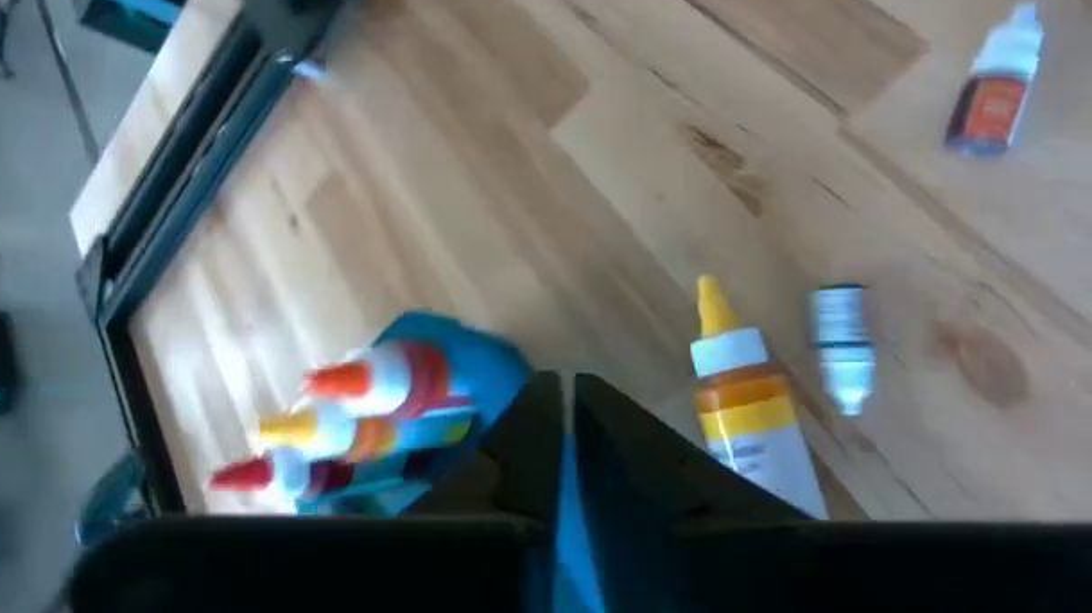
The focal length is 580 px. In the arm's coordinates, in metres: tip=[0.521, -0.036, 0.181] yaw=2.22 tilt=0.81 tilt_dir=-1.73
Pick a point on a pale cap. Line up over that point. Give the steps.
Pale cap: at (1012, 47)
Spot straight below the gripper: (760, 411)
Gap right in the image: about 0.088 m
Gap up in the image: about 0.119 m
Image right, in the arm's axes = (cos(yaw), sin(yaw)) = (cos(2.22), sin(2.22)) = (-0.605, 0.797)
Image up, in the arm's axes = (-sin(yaw), cos(yaw)) = (-0.797, -0.605)
Move = gap right * image right + gap up * image up = 0.088 * (-0.605, 0.797) + 0.119 * (-0.797, -0.605) = (-0.148, -0.002) m
New position = tip + move = (0.521, -0.036) + (-0.148, -0.002) = (0.373, -0.038) m
Length of the move = sqrt((-0.148)^2 + (-0.002)^2) = 0.148 m
Lined up already (within 0.02 m)? 0.148 >= 0.02, so no
